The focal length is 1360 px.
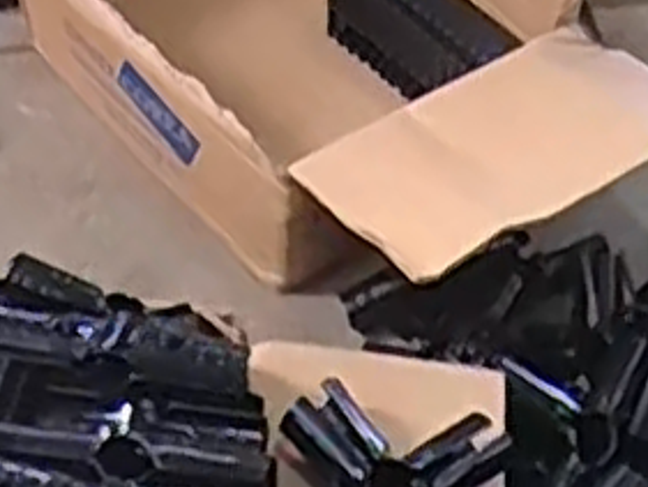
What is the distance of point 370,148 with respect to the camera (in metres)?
0.811

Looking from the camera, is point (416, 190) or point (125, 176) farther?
point (125, 176)

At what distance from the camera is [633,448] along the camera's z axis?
75.8 cm

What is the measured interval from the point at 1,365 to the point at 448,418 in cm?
22.5

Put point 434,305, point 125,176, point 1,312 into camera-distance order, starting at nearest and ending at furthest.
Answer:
point 1,312, point 434,305, point 125,176

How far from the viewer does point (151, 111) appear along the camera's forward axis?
0.903 m

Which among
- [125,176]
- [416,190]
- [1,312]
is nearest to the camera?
[1,312]

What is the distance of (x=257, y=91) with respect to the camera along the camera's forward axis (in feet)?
3.302

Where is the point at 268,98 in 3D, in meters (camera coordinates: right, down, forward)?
(-0.041, -0.108, 1.003)

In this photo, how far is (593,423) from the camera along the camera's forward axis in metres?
0.757

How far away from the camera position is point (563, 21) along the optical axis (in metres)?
0.897

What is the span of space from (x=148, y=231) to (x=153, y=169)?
4.4 centimetres

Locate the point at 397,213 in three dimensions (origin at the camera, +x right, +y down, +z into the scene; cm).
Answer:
(4.1, -1.7, 75.7)

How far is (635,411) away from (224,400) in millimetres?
243

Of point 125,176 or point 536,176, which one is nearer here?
point 536,176

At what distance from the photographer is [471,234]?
28.99 inches

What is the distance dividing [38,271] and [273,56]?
0.372 metres

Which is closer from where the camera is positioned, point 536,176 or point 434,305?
point 536,176

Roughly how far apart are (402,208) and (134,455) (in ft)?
0.717

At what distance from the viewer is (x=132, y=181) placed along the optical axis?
979mm

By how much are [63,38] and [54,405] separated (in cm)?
39.6

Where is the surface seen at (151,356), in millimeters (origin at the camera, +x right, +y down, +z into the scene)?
(-86, 56, 681)

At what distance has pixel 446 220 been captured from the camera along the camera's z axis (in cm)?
74.4
